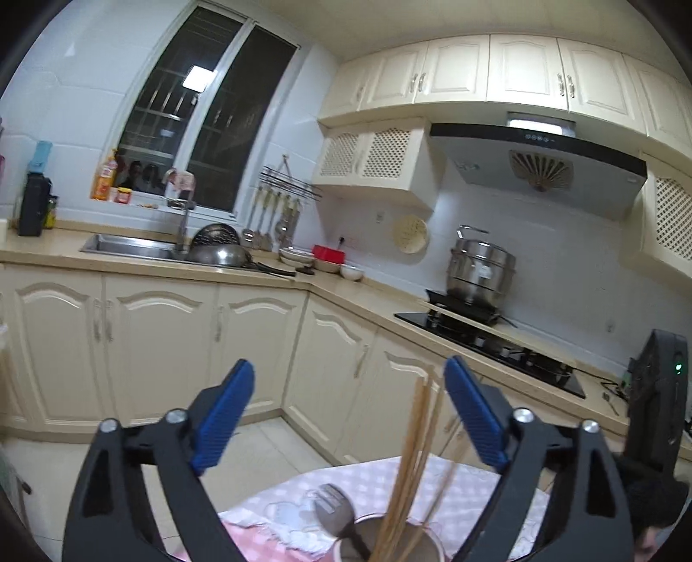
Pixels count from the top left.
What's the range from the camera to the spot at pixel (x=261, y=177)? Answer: 141.9 cm
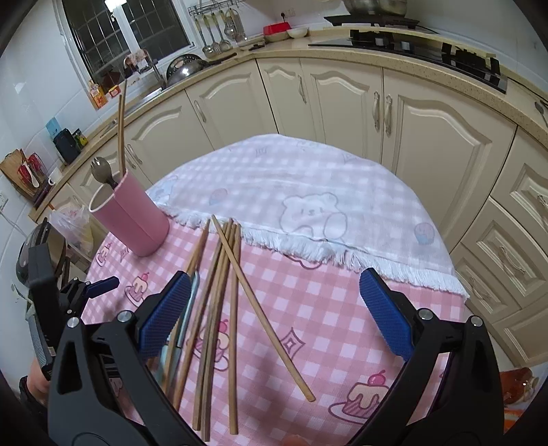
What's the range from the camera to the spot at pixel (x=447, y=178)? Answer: 46.2 cm
